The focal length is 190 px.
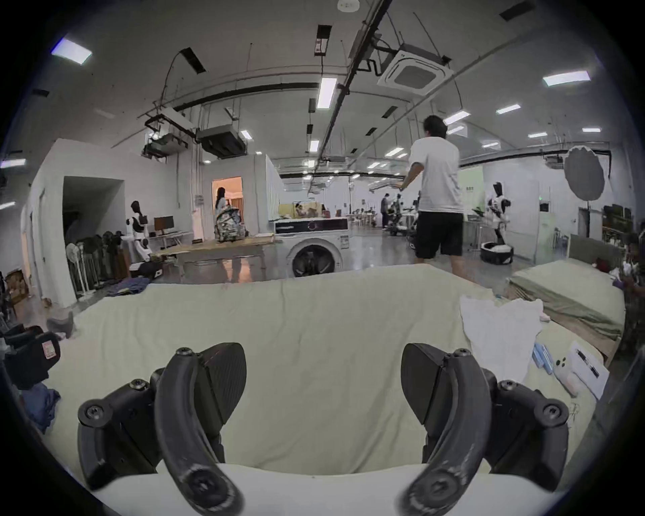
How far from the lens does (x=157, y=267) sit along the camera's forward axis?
9.153 feet

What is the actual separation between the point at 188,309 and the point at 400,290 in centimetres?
85.6

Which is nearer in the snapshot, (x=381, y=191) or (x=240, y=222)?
(x=240, y=222)

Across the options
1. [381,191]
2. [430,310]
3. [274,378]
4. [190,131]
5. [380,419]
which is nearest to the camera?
[380,419]

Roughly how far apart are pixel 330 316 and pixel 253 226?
20.122 feet

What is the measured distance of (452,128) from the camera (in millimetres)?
5618

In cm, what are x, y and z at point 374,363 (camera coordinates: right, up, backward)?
(11.5, -23.3, -37.0)

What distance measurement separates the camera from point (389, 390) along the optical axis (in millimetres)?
291

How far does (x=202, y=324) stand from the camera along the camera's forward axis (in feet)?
1.744

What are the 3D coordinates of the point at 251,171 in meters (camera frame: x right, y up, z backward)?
(-2.391, 2.932, -5.745)

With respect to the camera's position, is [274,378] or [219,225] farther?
[219,225]

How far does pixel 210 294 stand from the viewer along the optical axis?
78.8cm

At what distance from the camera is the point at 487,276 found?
2237 millimetres

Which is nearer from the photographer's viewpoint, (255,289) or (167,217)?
(255,289)

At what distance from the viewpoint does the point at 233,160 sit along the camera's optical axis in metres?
5.561

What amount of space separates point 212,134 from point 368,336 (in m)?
5.872

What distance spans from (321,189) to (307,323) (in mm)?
7379

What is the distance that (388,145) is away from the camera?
703.0 centimetres

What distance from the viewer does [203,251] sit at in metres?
1.168

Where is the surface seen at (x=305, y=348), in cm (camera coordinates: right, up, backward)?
(-4.1, -22.4, -43.8)

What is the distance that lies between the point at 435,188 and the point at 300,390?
1619 millimetres

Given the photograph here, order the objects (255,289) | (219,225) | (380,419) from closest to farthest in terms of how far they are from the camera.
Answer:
(380,419) → (255,289) → (219,225)

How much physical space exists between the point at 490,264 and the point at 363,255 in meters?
2.687
